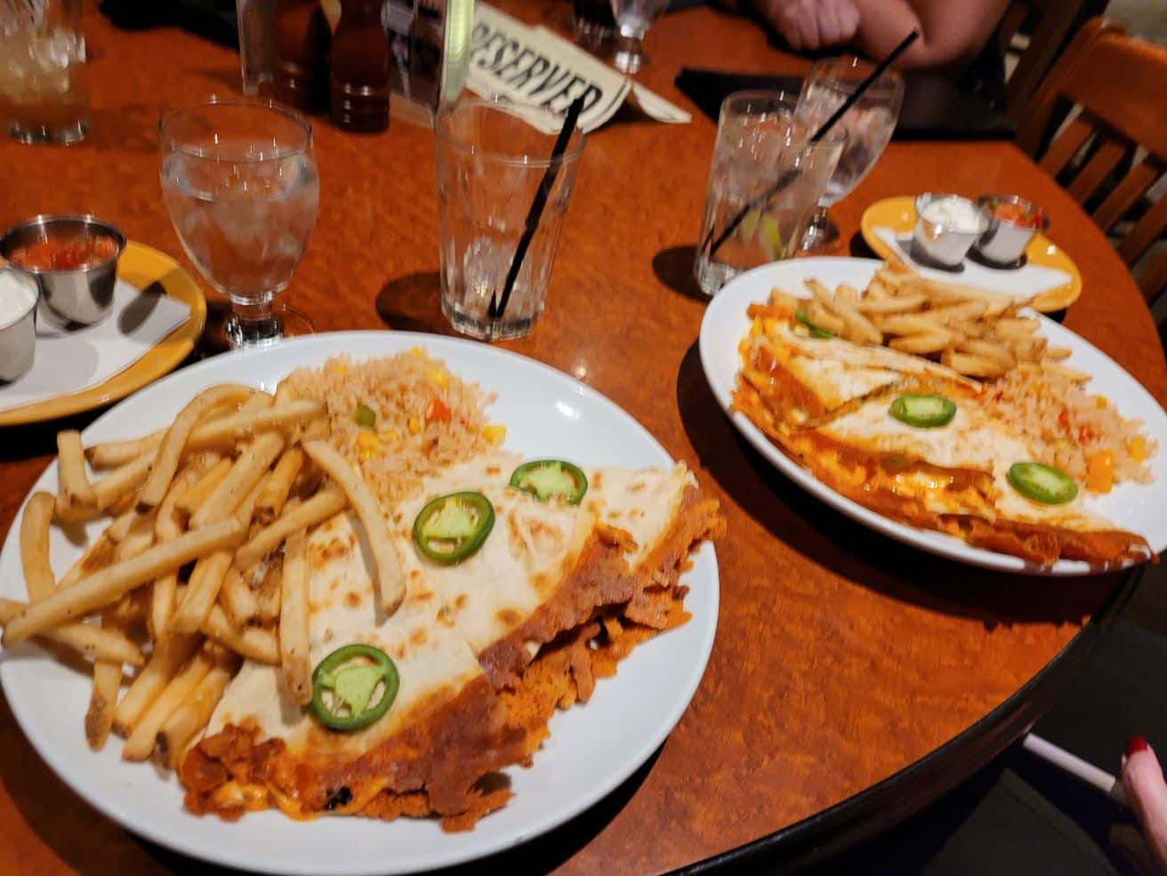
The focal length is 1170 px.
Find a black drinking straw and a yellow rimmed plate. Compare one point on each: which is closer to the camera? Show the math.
Black drinking straw: at (816, 138), depth ~ 81.1 cm
Yellow rimmed plate: at (1034, 251), depth ~ 92.0 cm
Comparison: 81.1 < 92.0
Closer: black drinking straw
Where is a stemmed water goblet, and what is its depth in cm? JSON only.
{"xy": [243, 204], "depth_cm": 62.1}
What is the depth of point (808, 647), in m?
0.58
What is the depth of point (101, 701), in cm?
47.6
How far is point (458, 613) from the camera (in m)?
0.53
